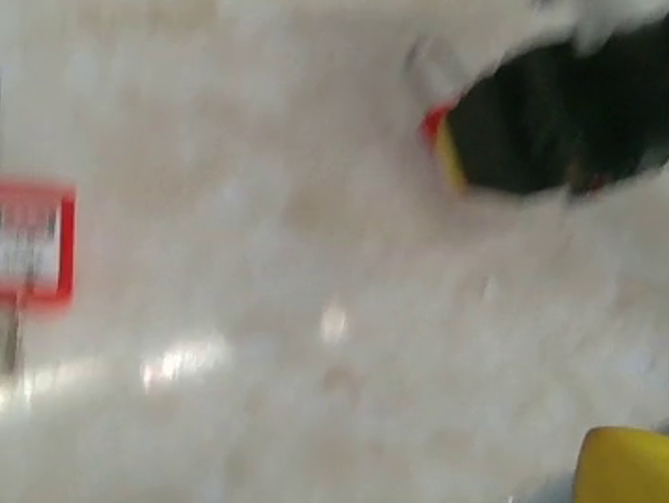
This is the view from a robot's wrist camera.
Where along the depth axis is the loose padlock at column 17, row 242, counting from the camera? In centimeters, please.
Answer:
roughly 26.4 cm
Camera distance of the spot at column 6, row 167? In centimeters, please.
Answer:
roughly 28.8 cm
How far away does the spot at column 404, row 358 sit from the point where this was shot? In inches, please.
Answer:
roughly 14.5 in
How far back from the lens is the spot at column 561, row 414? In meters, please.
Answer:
roughly 0.412 m
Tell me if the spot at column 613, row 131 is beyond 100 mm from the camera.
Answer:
yes
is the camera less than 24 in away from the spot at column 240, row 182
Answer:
yes
